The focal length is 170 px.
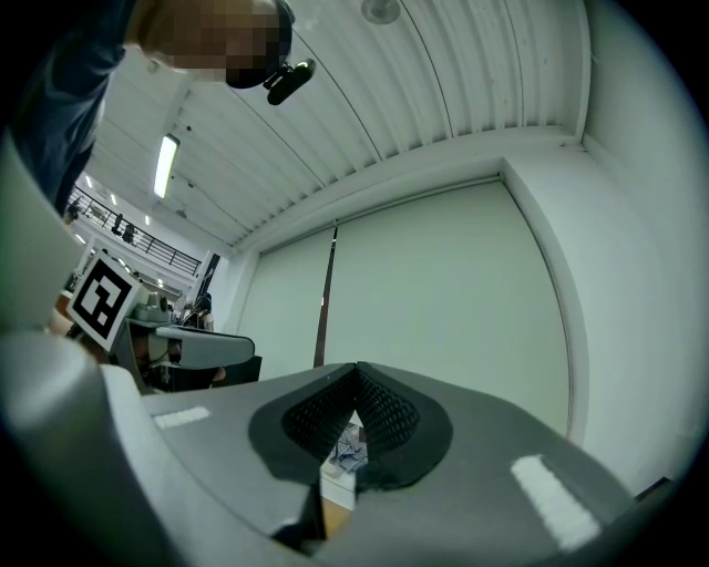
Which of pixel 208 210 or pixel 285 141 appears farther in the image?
pixel 208 210

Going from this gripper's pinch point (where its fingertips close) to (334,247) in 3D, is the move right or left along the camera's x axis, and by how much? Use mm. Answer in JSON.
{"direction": "left", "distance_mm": 232}

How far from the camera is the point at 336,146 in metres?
1.345

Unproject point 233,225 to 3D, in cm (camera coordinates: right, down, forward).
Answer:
(-213.8, -93.1, 242.8)

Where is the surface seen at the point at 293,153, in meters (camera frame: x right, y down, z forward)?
(-0.646, -1.285, 1.400)

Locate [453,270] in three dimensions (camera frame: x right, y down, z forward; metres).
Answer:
(0.647, -0.054, 1.009)

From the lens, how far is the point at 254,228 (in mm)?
2565

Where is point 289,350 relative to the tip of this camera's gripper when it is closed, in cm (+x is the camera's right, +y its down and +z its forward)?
(-66.1, 66.8, 142.0)

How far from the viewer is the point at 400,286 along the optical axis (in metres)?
1.189

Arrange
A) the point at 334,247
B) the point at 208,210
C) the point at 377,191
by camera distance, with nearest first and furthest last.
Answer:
the point at 377,191, the point at 334,247, the point at 208,210

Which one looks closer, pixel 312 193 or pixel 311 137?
pixel 311 137

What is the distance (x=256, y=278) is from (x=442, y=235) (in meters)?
2.703

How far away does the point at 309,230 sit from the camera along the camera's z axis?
82.78 inches

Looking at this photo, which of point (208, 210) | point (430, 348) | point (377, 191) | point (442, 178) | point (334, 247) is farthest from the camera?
point (208, 210)

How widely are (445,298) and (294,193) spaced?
205.3 cm

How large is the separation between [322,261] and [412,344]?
3.996 feet

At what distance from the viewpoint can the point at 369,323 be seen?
1.218 meters

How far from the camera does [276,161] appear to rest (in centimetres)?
146.9

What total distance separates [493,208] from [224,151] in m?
2.661

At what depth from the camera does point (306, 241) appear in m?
2.104

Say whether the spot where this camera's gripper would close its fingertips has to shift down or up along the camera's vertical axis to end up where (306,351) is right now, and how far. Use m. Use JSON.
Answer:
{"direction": "down", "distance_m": 0.616}

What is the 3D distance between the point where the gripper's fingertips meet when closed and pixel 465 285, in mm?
1079

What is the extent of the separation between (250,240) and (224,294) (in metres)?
1.109

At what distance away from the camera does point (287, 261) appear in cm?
216.0

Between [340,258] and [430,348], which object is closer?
[430,348]

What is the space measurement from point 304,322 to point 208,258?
21.111ft

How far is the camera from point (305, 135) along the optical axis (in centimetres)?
122.7
